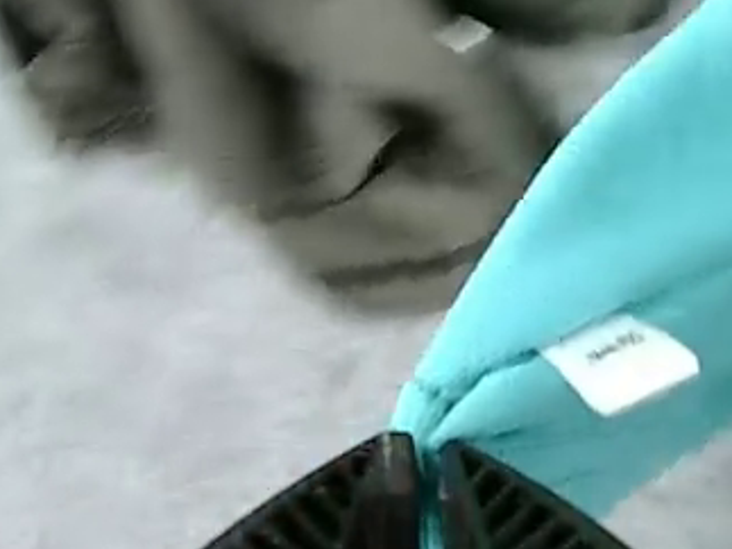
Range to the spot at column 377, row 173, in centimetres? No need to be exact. Approx. 34 centimetres
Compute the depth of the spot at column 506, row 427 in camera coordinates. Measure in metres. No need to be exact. Approx. 0.15 metres
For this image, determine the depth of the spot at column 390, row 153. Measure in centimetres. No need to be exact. Approx. 33 centimetres
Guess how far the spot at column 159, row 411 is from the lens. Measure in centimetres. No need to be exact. Approx. 39 centimetres
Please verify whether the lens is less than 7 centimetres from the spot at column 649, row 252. No
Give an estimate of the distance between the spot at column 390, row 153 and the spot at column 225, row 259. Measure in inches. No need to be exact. Approx. 3 inches
